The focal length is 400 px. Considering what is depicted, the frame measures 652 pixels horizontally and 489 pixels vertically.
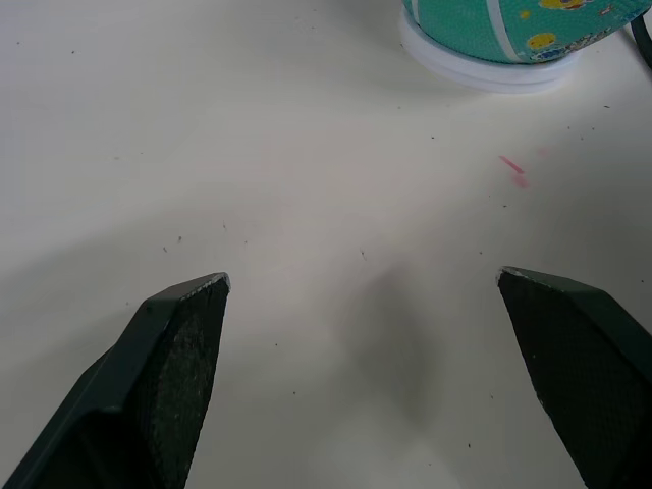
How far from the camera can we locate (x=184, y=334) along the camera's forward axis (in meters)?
0.072

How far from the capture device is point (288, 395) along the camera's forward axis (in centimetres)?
11.5

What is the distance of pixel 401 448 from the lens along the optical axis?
111 millimetres

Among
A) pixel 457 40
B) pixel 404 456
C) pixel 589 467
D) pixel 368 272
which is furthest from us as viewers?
pixel 457 40

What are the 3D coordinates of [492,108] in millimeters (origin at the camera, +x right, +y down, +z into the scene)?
(87, -72, 209)

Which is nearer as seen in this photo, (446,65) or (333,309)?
(333,309)

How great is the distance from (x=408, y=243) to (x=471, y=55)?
5.21 inches

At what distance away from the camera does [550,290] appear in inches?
3.10

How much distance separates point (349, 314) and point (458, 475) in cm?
5.5

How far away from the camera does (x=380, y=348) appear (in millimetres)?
127

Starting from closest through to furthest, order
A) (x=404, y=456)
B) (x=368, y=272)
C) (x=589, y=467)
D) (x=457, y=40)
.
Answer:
(x=589, y=467) → (x=404, y=456) → (x=368, y=272) → (x=457, y=40)

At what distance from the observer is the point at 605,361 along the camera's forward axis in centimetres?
6.4

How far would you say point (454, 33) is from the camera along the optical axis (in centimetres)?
20.5

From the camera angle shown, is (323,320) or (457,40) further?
(457,40)

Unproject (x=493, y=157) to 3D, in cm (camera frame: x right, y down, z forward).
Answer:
(7.8, -4.1, 18.6)

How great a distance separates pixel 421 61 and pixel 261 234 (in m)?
0.151

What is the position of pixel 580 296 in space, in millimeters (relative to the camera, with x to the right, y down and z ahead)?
(47, 9, 73)

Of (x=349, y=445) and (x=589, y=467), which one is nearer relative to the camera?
(x=589, y=467)

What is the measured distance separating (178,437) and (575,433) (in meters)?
0.070

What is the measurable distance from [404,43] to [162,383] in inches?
9.31

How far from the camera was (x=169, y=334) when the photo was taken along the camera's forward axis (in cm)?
6.6

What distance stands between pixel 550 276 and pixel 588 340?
0.074 feet

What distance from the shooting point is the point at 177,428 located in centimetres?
6.7
